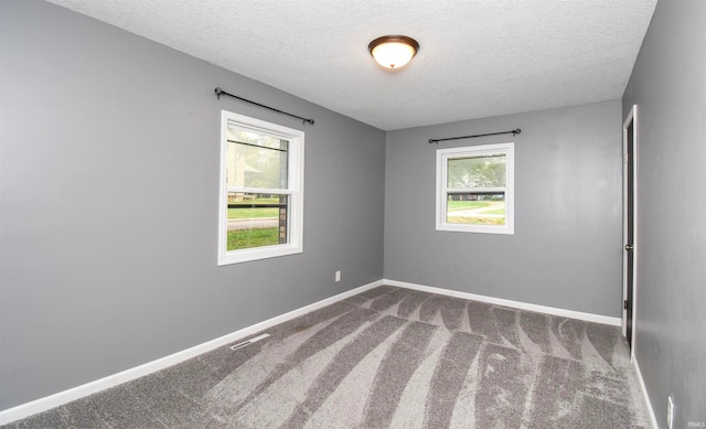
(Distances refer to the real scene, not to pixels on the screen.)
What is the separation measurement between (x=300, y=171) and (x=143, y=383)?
2380 mm

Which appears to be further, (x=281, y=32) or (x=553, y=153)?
(x=553, y=153)

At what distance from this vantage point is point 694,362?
132 centimetres

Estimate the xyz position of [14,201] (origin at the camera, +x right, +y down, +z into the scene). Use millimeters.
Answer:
(-1948, -76, 1927)

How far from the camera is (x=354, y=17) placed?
216cm

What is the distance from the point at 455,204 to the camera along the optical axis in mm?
4809

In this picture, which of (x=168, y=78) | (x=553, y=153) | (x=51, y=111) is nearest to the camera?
(x=51, y=111)

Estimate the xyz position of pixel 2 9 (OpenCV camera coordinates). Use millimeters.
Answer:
(-1951, -1143, 1862)

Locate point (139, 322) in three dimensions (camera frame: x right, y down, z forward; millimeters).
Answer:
(-1580, 800, 2475)

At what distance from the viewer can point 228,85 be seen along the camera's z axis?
3.02 metres

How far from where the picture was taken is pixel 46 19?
2.03 meters

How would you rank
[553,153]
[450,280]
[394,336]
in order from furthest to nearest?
1. [450,280]
2. [553,153]
3. [394,336]

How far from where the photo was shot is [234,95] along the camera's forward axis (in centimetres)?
306

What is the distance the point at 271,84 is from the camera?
3.37 m

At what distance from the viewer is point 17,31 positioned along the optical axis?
1917 millimetres

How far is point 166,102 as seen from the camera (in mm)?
2596

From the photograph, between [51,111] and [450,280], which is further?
[450,280]

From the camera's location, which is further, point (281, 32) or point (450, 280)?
point (450, 280)

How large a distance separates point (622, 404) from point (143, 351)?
10.9 feet

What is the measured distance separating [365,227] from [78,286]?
3.39 meters

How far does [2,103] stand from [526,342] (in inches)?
166

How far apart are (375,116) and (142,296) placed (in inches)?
132

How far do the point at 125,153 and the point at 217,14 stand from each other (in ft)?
3.81
